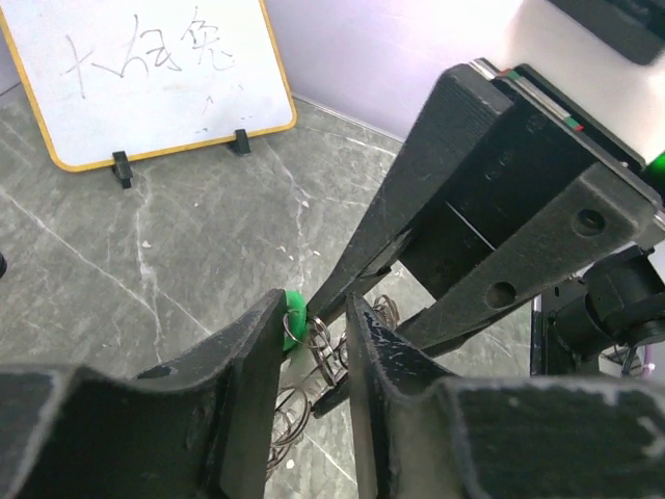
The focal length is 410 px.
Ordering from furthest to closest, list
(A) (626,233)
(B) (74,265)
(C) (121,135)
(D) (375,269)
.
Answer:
(C) (121,135) → (B) (74,265) → (D) (375,269) → (A) (626,233)

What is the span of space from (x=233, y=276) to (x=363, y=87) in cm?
39.4

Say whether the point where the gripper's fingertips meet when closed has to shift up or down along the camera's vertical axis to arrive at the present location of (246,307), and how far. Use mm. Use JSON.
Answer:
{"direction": "down", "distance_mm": 39}

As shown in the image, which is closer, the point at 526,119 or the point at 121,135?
the point at 526,119

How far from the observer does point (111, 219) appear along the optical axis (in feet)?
1.452

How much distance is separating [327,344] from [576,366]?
1.448 feet

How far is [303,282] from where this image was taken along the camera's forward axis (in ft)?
1.503

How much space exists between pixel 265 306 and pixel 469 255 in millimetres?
87

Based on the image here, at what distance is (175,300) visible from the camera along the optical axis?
1.342 ft

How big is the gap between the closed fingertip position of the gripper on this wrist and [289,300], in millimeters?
17

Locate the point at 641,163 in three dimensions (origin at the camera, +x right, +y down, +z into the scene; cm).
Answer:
(8.9, -2.5, 11.6)

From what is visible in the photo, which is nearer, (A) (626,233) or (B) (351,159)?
(A) (626,233)

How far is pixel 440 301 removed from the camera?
134 millimetres

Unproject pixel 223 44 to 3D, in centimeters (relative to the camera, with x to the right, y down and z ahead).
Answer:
(-13.8, -26.7, 51.9)

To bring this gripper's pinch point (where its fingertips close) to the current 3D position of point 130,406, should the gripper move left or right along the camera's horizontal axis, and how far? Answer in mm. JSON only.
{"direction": "left", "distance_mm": 22}

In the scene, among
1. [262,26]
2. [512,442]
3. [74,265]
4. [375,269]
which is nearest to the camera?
[512,442]

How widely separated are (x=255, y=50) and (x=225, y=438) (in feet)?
1.856

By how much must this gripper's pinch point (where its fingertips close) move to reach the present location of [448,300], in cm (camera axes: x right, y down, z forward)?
(3.7, -0.3, -1.6)

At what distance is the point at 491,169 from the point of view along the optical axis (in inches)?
5.42

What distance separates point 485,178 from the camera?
0.141 m

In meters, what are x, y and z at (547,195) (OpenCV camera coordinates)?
(0.069, -0.018, 0.129)

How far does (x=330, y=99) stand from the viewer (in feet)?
2.254

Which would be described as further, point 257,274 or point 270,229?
point 270,229

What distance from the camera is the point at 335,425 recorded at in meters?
0.378

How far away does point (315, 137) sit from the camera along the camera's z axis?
0.599 m

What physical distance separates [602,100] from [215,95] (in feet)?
1.576

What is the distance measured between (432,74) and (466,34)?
0.070 metres
